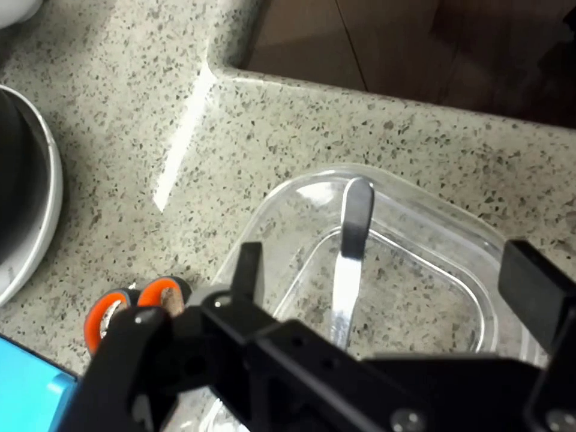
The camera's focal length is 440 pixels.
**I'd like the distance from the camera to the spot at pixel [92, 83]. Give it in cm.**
33.0

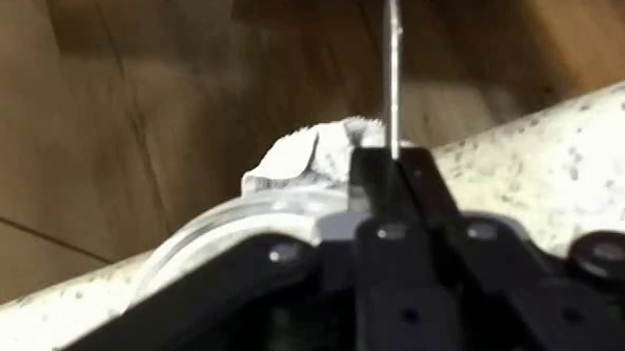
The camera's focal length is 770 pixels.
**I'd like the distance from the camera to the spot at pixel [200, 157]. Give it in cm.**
117.6

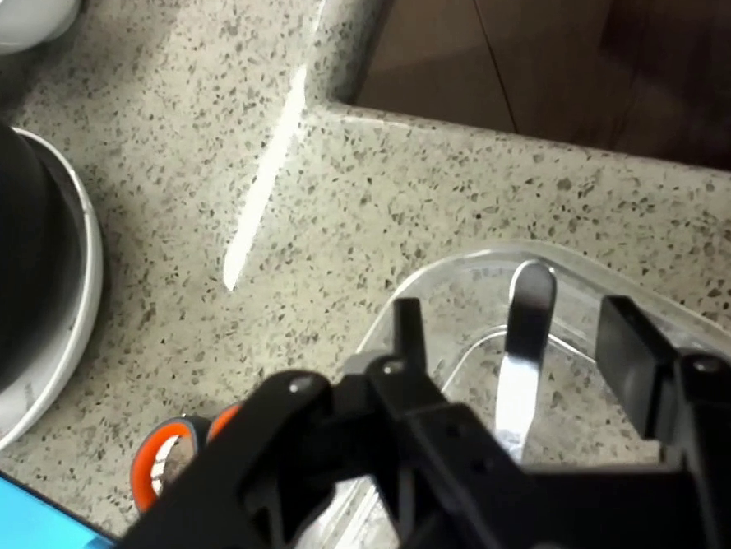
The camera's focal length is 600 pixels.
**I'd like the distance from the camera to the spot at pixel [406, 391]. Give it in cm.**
11.6

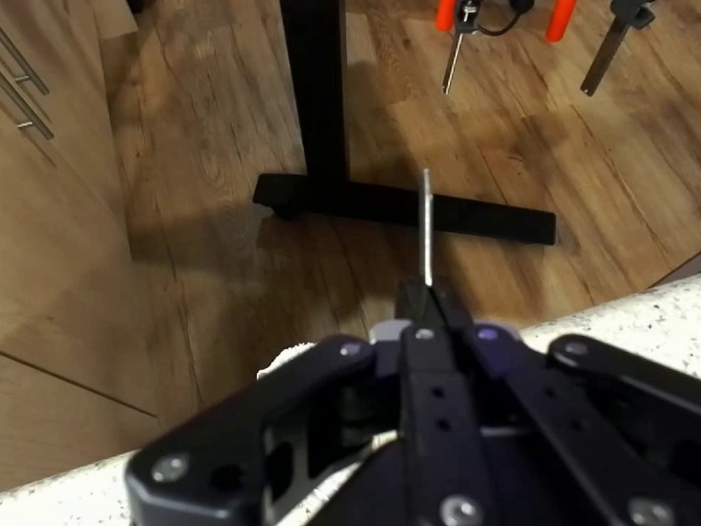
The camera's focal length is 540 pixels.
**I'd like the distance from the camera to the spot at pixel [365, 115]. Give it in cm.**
142.0

